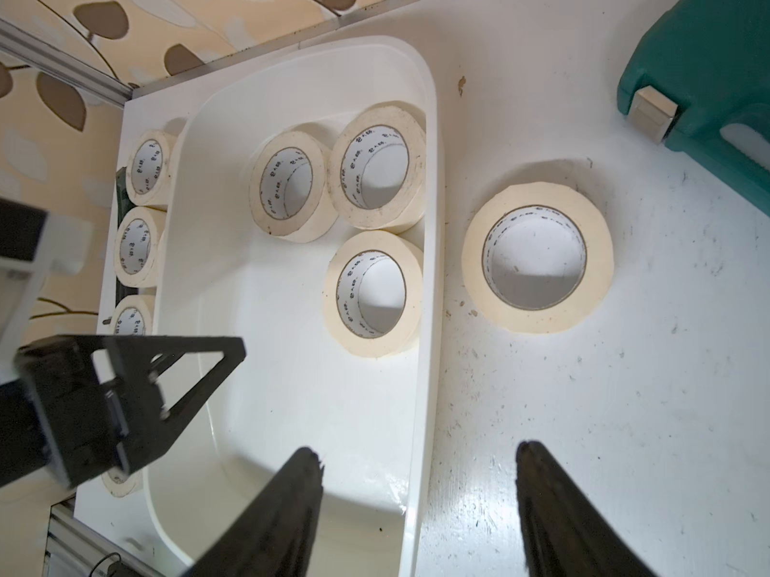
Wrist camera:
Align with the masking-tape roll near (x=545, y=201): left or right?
Hmm, right.

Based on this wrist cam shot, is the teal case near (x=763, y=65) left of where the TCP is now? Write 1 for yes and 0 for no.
0

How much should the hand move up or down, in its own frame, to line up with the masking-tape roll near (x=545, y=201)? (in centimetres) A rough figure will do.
You'd move 3 centimetres up.

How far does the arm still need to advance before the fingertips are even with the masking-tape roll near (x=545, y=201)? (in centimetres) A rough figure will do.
Still 20 centimetres.

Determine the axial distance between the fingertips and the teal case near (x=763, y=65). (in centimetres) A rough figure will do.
Approx. 18 centimetres.

